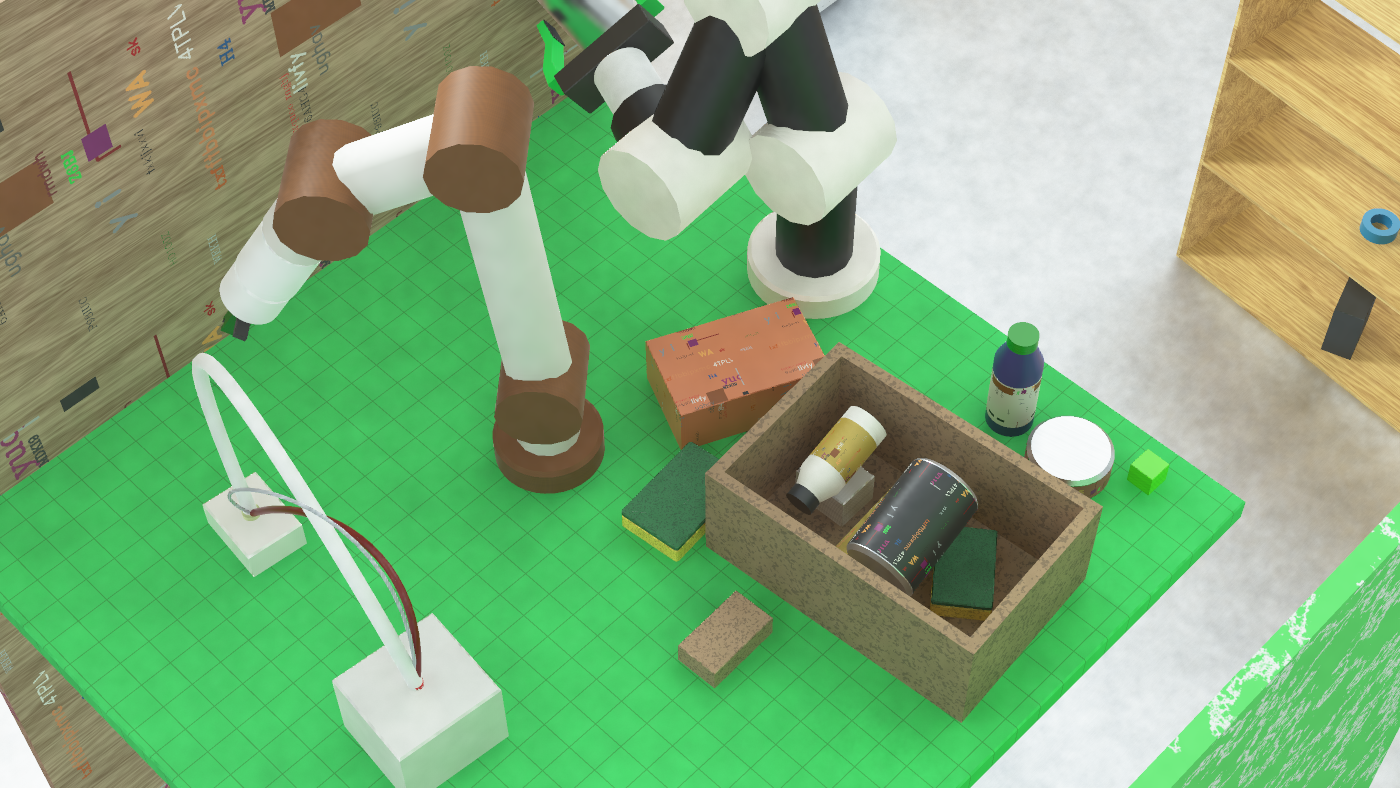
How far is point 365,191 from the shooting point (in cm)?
182.3

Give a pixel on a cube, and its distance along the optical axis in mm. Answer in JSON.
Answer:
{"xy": [1148, 472], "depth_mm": 2097}

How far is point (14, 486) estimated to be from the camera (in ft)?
6.99

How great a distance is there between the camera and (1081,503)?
77.27 inches

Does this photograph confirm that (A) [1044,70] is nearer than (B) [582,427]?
No

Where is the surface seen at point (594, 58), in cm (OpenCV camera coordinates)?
(-10.6, -33.8, 219.0)

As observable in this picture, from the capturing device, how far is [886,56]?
3843 mm

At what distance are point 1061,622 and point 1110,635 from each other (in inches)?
1.82

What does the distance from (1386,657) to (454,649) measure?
2.610ft

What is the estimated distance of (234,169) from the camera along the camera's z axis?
2.10m

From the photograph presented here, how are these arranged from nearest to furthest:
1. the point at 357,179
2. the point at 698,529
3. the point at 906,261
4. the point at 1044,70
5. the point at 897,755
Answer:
the point at 357,179 < the point at 897,755 < the point at 698,529 < the point at 906,261 < the point at 1044,70

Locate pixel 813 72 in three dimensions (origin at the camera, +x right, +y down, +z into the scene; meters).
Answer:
(0.107, -0.304, 2.054)

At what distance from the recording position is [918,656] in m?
1.94

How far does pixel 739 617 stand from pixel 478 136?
1.732 feet

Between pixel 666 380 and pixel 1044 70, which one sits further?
pixel 1044 70

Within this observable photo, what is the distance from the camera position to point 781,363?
7.020 feet

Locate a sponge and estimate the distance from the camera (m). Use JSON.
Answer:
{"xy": [966, 576], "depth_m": 2.024}

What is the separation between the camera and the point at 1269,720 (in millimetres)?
1565

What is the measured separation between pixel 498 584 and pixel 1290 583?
1.53 m
